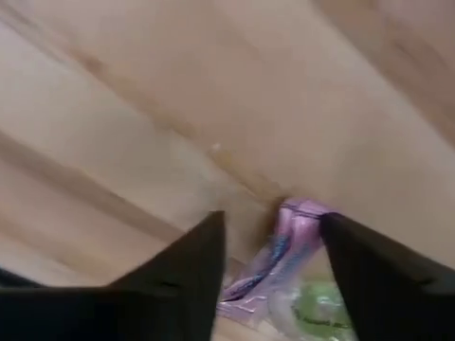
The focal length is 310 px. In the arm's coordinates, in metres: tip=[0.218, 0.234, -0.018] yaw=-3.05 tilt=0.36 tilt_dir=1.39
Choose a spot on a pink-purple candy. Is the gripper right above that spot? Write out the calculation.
Pink-purple candy: pixel (285, 247)
Spot straight below the gripper: (281, 223)
Error right in the image ≈ 0.002 m
Error up in the image ≈ -0.002 m
Image right, in the arm's axes = (cos(yaw), sin(yaw)) = (cos(-3.05), sin(-3.05)) = (-0.996, -0.091)
Image up, in the arm's axes = (-sin(yaw), cos(yaw)) = (0.091, -0.996)
Move = error right × image right + error up × image up = 0.002 × (-0.996, -0.091) + (-0.002) × (0.091, -0.996) = (-0.002, 0.002) m
New position = tip + move = (0.218, 0.234) + (-0.002, 0.002) = (0.216, 0.236) m
Length of the move = √((-0.002)² + 0.002²) = 0.003 m
Lined up (within 0.02 m)? 0.003 < 0.02, so yes
